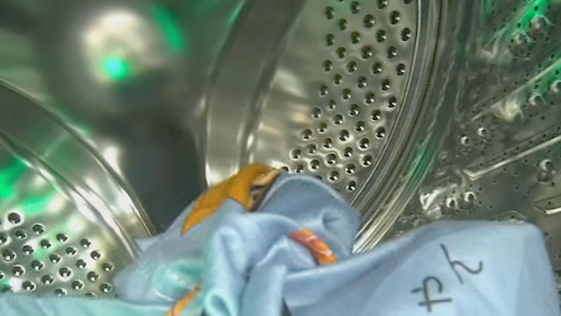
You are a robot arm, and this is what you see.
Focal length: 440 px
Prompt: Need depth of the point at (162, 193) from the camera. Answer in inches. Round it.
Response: 11

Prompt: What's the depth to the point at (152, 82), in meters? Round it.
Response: 0.27

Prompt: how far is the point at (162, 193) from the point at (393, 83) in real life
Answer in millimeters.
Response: 178

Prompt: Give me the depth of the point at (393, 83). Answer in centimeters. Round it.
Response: 32

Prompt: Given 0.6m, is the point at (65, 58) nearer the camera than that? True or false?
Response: true

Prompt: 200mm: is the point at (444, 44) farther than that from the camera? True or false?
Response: true

